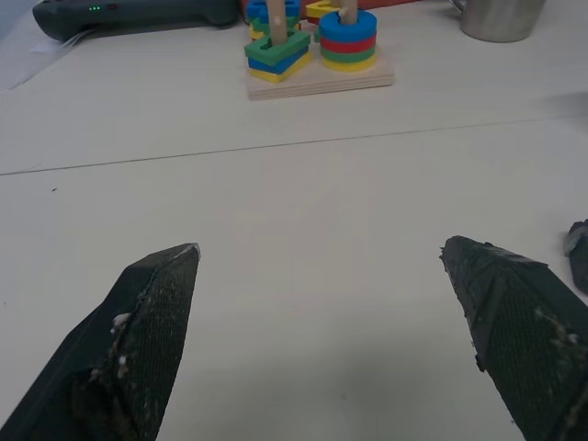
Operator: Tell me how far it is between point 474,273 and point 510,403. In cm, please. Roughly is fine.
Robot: 3 cm.
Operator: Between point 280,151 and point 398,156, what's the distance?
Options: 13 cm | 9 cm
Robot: 9 cm
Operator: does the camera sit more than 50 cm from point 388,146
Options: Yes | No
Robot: No
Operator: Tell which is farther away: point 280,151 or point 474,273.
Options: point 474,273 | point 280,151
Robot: point 280,151
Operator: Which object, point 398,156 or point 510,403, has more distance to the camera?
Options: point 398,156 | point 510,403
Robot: point 398,156
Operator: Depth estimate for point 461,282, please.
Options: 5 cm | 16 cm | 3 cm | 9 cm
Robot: 9 cm
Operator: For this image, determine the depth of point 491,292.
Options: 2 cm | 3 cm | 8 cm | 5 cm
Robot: 8 cm
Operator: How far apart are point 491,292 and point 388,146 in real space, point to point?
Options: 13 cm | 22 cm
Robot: 22 cm
